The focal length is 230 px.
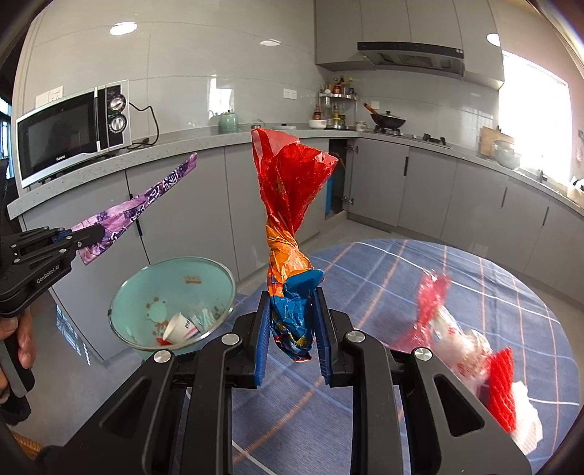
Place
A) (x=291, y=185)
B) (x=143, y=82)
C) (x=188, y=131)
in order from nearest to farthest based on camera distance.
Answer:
(x=291, y=185) → (x=143, y=82) → (x=188, y=131)

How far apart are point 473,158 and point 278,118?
1.549 metres

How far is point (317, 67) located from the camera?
5.801ft

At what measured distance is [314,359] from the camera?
21.0 centimetres

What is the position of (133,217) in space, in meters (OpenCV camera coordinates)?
(-0.172, -0.025, 0.207)

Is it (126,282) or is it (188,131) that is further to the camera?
(188,131)

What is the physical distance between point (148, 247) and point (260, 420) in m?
0.727

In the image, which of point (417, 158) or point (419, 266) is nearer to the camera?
point (419, 266)

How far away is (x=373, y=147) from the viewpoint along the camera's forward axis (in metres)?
1.561

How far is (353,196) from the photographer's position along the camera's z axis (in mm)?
1858

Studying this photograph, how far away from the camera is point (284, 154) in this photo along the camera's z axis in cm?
14.2

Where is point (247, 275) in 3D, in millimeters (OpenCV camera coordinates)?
(-216, 186, 1172)

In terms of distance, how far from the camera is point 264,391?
6.82 inches

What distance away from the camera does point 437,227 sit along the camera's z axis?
57.90 inches

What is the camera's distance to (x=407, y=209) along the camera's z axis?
158.5 cm

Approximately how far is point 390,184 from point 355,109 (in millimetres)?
1015

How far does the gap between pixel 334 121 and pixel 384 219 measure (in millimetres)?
1112

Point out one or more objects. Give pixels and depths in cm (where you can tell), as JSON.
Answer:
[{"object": "bin", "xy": [131, 299], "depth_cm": 33.1}, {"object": "microwave", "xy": [73, 127]}, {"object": "purple wrapper", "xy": [146, 205], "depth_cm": 22.1}, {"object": "paper cup", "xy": [180, 325], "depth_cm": 38.2}, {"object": "clear-and-red bag", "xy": [449, 328]}, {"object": "blue checked tablecloth", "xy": [364, 267], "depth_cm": 34.8}]
